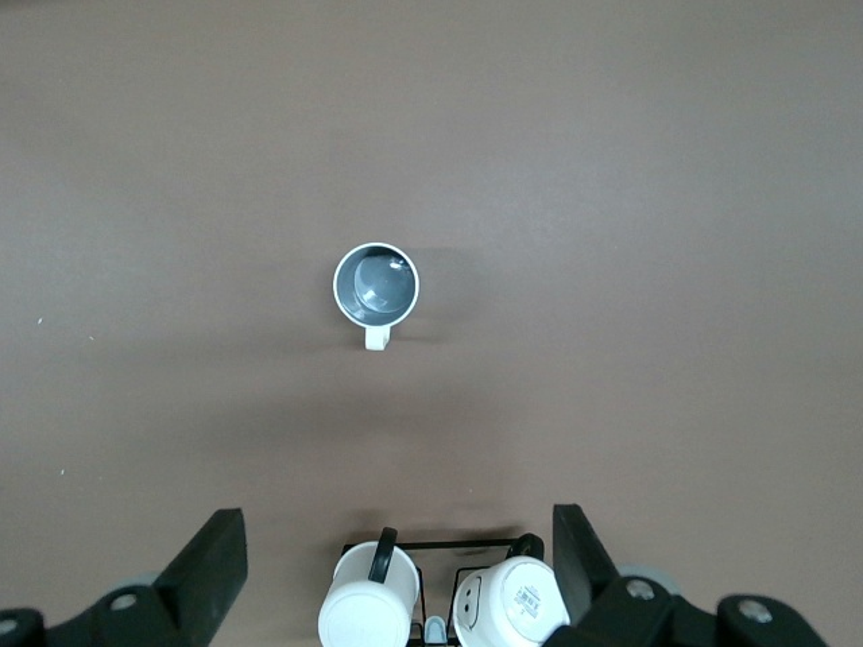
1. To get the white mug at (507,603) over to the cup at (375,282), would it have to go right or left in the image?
Left.
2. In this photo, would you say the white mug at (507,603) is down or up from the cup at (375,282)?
Down.
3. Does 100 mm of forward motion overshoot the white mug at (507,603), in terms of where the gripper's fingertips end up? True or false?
False.
